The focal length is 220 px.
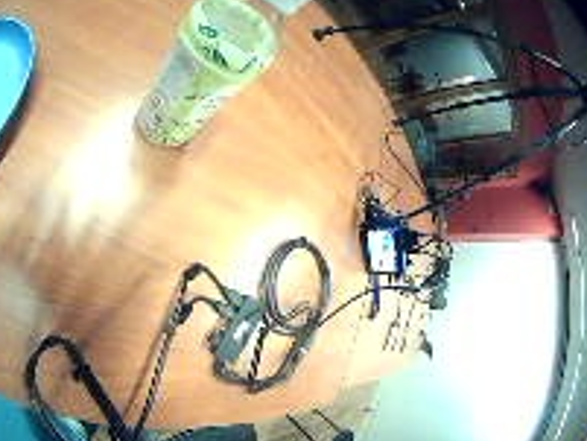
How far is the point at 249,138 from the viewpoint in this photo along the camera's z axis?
310 millimetres

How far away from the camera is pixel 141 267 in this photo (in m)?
0.186

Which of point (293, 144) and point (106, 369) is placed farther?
point (293, 144)

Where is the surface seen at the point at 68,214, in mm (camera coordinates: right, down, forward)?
(-205, -13, 138)

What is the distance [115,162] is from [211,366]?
0.268 metres

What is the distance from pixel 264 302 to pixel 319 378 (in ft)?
0.796

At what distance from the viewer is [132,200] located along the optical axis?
0.615 ft

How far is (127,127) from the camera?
0.614ft

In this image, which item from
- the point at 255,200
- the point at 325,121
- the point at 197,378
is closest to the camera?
the point at 197,378

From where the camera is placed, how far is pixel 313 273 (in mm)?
381

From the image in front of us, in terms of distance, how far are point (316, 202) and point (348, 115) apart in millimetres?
297

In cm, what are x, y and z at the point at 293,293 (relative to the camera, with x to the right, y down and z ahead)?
(0.2, 11.6, 34.2)

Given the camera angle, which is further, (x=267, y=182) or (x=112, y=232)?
(x=267, y=182)

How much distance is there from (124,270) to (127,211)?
0.060m

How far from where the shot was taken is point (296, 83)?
41.0 centimetres

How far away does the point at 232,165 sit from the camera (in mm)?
284

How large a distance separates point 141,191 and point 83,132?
0.301 ft

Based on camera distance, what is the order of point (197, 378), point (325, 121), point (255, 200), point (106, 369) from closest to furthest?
point (106, 369) → point (197, 378) → point (255, 200) → point (325, 121)

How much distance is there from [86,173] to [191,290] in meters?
0.171

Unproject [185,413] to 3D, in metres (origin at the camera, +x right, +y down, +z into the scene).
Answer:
(-0.125, 0.242, 0.188)

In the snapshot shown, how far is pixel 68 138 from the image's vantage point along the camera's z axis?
0.458 feet

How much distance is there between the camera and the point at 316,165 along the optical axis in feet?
1.364

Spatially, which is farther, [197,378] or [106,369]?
[197,378]
